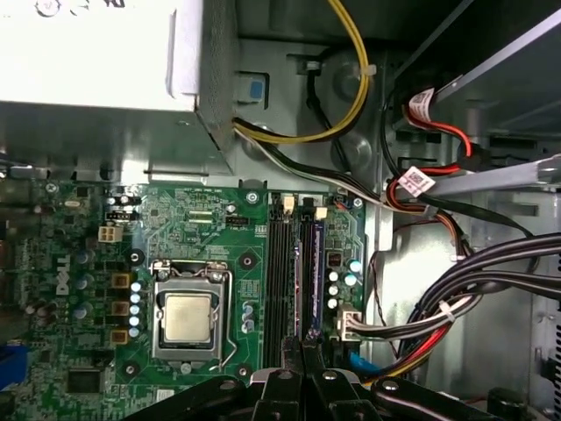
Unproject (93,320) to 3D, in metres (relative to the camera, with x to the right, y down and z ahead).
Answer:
(-0.123, 0.070, 0.229)

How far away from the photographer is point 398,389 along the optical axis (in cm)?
9.8

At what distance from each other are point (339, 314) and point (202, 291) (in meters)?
0.090

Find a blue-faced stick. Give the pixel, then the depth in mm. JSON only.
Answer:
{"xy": [316, 255], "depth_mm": 221}

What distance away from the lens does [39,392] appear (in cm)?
22.6

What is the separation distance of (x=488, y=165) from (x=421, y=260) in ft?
0.367

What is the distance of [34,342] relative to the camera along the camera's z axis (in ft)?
0.742

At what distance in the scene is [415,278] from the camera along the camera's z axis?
260 millimetres

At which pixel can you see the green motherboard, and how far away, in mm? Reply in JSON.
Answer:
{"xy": [202, 219], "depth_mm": 234}

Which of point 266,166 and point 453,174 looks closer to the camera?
point 453,174

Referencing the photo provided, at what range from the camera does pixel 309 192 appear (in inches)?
9.41

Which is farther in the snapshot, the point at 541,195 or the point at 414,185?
the point at 541,195

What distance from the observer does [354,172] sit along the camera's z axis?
0.252 metres

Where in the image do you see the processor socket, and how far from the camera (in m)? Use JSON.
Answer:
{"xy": [189, 317], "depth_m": 0.227}

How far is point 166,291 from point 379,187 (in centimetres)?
16.2

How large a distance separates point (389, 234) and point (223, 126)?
148 millimetres

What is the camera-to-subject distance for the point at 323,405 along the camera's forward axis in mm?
89

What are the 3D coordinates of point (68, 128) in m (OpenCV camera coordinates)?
(-0.073, -0.030, 0.120)

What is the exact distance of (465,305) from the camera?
18.5cm

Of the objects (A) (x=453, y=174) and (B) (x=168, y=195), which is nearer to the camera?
(A) (x=453, y=174)
